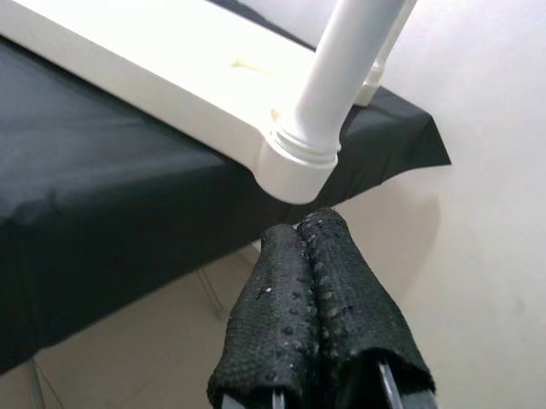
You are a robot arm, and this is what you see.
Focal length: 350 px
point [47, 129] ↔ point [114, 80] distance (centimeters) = 8.8
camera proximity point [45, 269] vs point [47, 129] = point [45, 269]
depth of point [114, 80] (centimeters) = 31.1
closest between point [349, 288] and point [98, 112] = point [349, 288]
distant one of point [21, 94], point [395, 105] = point [395, 105]
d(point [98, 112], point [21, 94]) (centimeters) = 5.5
